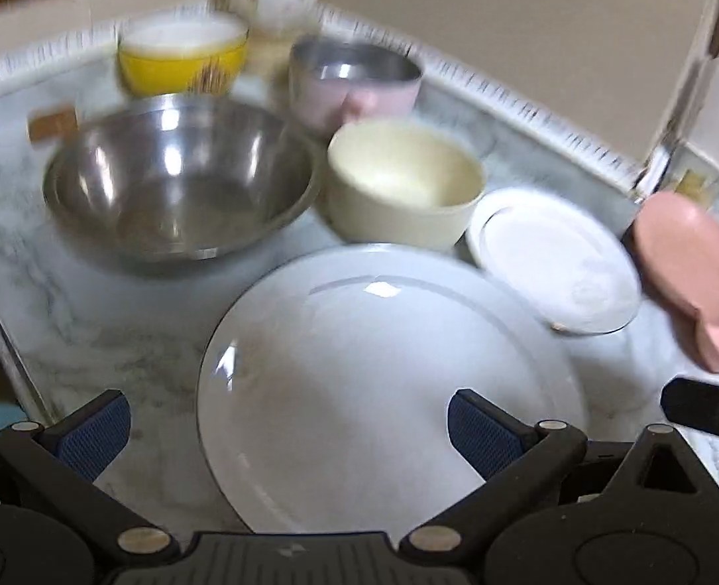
Tell me how far into the scene the pink lobed dish located at <700, 270> sits, measured from the camera.
A) 157cm
B) 301cm
C) 43cm
D) 82cm
-> C
Looking at this photo, what's the depth of the large round white plate located at <382, 384>?
A) 60cm
B) 27cm
C) 12cm
D) 132cm
-> B
So how far away from us is the small white gold-rimmed plate located at <553, 259> in this picture?
A) 8cm
B) 18cm
C) 82cm
D) 39cm
-> D
Which is closer: the spot at pixel <352, 46>, the marble counter located at <83, 312>?
A) the spot at pixel <352, 46>
B) the marble counter located at <83, 312>
-> B
Quick one: the spot at pixel <688, 183> or the spot at pixel <672, 279>, which is farther out from the camera?
A) the spot at pixel <672, 279>
B) the spot at pixel <688, 183>
-> B
Report the depth difference of the spot at pixel <201, 168> with respect to the spot at pixel <417, 502>.
A) 28cm
B) 60cm
C) 13cm
D) 6cm
-> C
